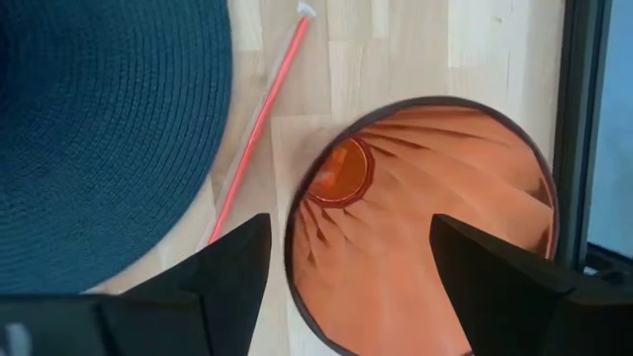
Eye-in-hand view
how far is the thin red straw located at (259, 118) off the gripper centerline, left or right?
A) left by 2.1 in
B) right by 2.1 in
Answer: A) left by 2.1 in
Report the distance the thin red straw located at (259, 118) lies ahead of the fingertips along the gripper's heading.
A) 10.0 in
B) 17.1 in
C) 5.8 in
D) 29.4 in
Answer: C) 5.8 in
